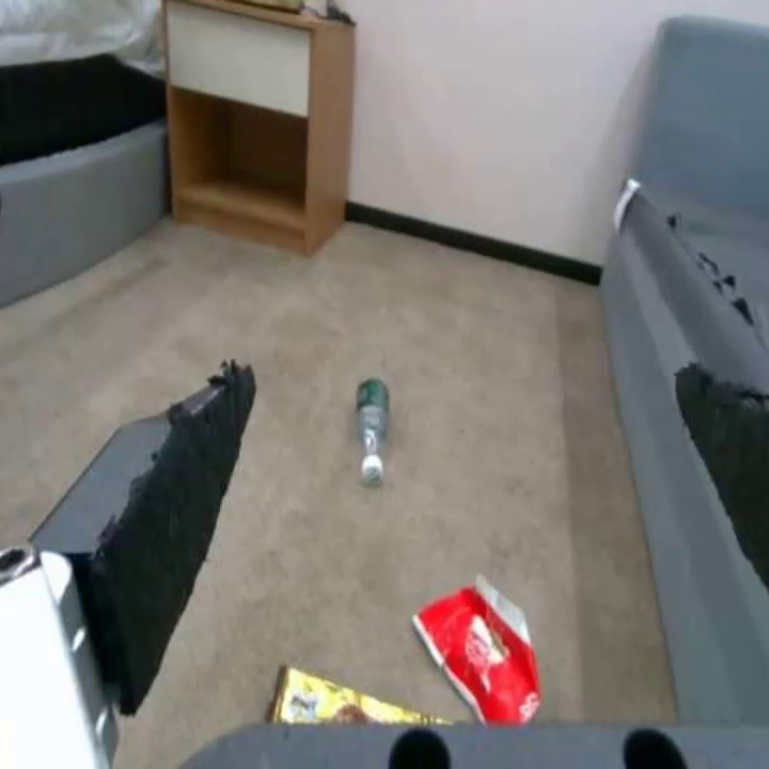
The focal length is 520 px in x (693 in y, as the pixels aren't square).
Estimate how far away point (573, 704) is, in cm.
59.8
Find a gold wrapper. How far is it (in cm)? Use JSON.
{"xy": [340, 704], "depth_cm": 53.3}
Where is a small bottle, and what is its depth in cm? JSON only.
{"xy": [373, 427], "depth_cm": 83.5}
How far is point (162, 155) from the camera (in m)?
1.385
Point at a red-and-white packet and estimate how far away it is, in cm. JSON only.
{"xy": [479, 646], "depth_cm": 58.5}
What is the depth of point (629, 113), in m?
1.445
